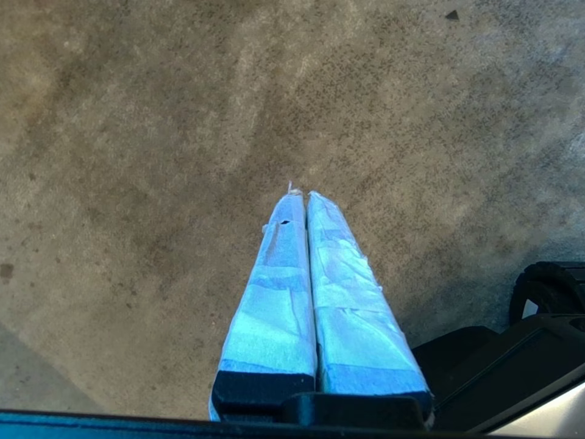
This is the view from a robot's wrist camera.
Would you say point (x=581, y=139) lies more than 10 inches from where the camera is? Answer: yes
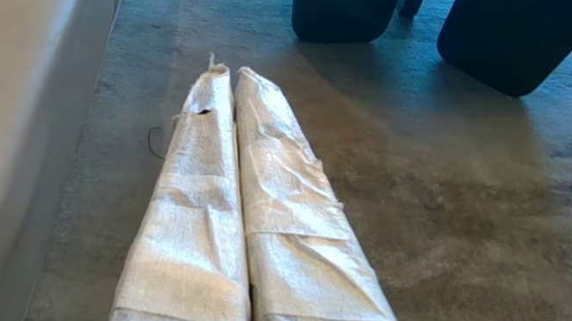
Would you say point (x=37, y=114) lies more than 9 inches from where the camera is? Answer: yes
